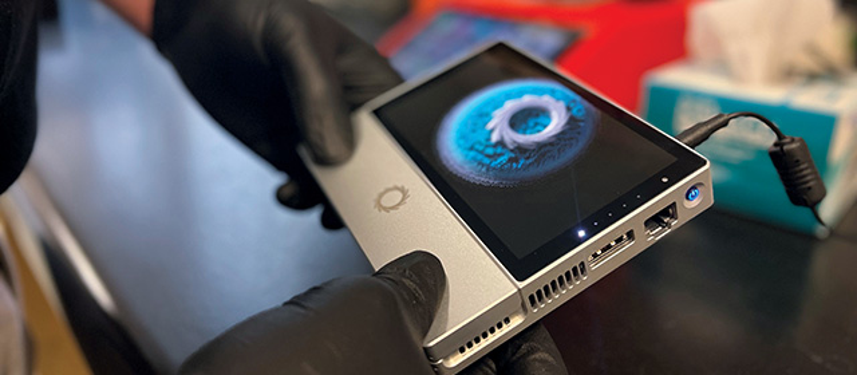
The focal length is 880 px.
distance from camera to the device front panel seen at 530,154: 32.8 cm
